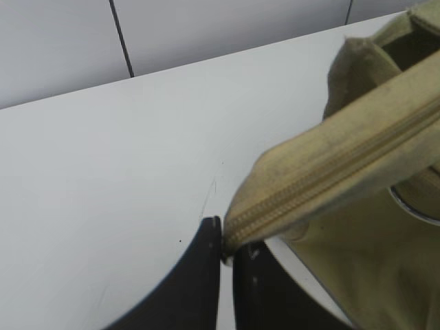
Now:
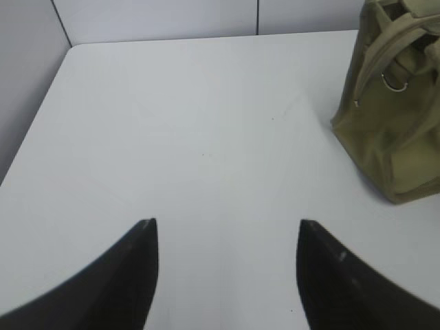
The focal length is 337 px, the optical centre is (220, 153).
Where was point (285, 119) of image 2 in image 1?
hidden
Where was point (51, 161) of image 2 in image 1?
out of view
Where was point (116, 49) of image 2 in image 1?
out of view
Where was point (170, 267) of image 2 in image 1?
out of view
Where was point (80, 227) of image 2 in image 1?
out of view
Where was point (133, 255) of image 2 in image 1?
on the gripper
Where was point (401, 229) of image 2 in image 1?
out of view
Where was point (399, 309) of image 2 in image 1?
on the gripper
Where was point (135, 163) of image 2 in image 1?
out of view
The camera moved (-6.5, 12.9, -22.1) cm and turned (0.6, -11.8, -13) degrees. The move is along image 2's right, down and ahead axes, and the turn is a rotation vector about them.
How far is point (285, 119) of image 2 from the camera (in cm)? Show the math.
Same point in image 1: hidden, so can't triangulate
Depth by eye: about 51.5 cm
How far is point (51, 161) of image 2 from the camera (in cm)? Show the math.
Same point in image 1: out of view, so can't triangulate
Depth by eye: about 48.0 cm
